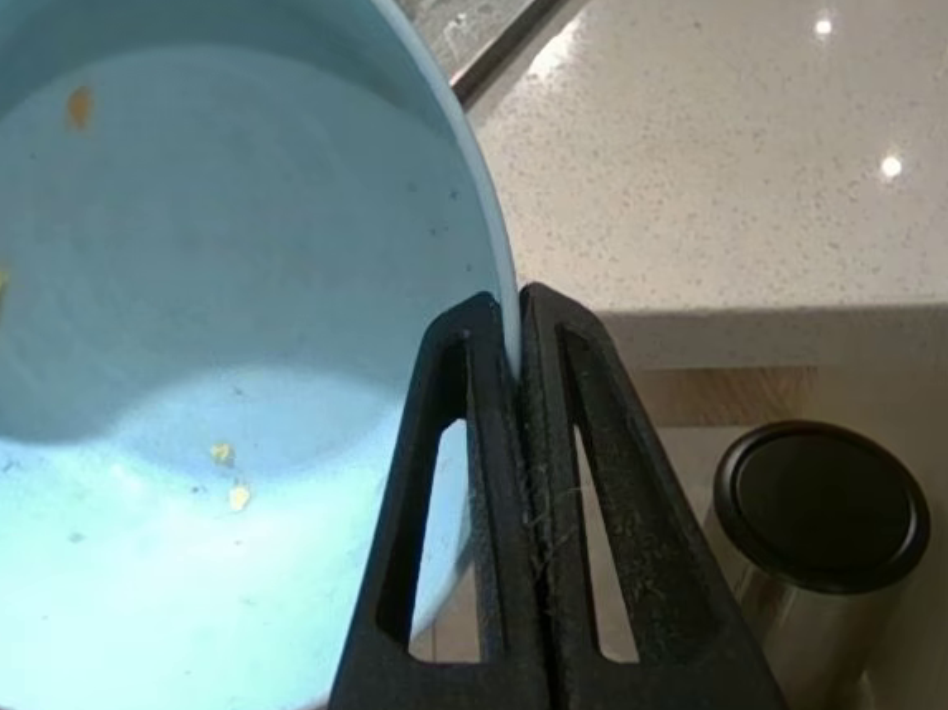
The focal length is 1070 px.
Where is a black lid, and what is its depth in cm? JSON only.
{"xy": [823, 510], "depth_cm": 103.6}
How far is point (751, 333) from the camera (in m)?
0.47
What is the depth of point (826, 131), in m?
0.55
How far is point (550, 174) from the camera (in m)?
0.53
